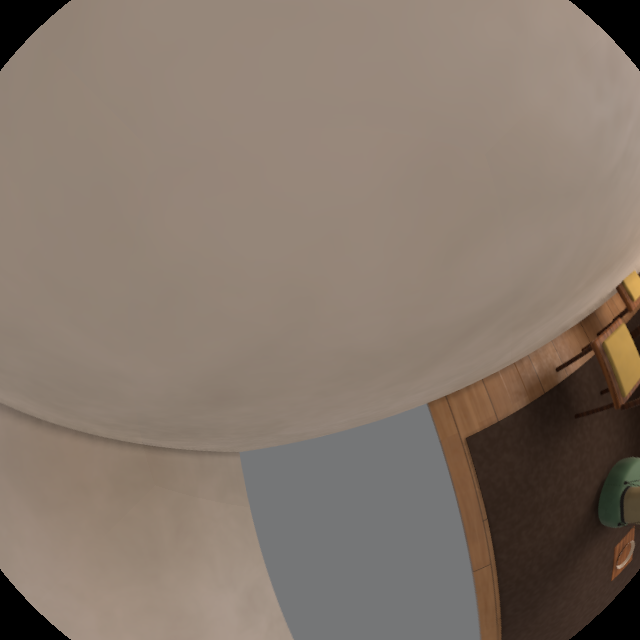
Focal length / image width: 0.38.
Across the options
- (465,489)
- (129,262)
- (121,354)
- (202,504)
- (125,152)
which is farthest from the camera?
(465,489)

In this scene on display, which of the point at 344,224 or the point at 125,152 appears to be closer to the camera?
the point at 125,152

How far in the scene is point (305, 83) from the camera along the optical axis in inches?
2.77

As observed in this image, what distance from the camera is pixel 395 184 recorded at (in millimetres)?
126

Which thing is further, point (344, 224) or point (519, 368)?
point (519, 368)

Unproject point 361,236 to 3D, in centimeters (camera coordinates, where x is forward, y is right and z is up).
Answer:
(15.8, 2.8, 5.7)

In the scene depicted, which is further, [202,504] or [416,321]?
[202,504]

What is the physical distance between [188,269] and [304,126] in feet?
0.372

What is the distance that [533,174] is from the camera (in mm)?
121

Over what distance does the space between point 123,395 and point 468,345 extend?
0.676m

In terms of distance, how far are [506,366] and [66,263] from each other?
72.47 inches

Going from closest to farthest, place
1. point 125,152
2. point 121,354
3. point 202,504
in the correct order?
1. point 125,152
2. point 121,354
3. point 202,504

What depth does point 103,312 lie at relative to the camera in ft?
0.487

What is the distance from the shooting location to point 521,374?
3.955 feet

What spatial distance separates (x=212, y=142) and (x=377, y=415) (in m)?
1.198

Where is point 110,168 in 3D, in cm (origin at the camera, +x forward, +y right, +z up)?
(7.2, -10.4, 7.5)

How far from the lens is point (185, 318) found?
18.6 cm

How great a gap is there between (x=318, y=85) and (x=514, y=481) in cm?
179.6

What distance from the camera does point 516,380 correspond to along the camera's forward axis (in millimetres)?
1202

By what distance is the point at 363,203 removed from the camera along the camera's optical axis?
0.444 feet

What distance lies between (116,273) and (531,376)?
1.918 m

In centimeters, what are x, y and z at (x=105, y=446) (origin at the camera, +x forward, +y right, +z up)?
(58.6, -82.0, -48.3)

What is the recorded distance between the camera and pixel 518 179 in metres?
0.126
